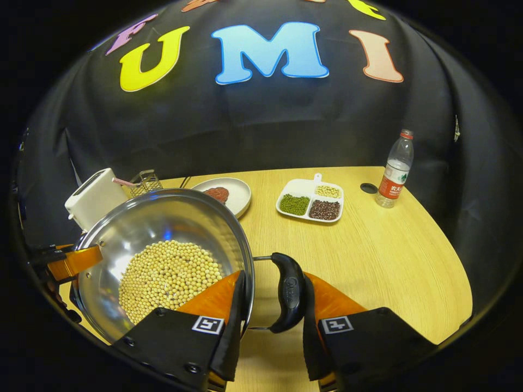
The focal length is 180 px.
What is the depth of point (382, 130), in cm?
51.1
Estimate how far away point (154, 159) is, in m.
0.60
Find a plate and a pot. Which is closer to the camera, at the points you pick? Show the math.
Plate: at (300, 187), depth ≈ 48.6 cm
Pot: at (174, 214), depth ≈ 21.7 cm
Compare the depths: 21.7 < 48.6
Closer: pot
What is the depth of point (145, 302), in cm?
13.6
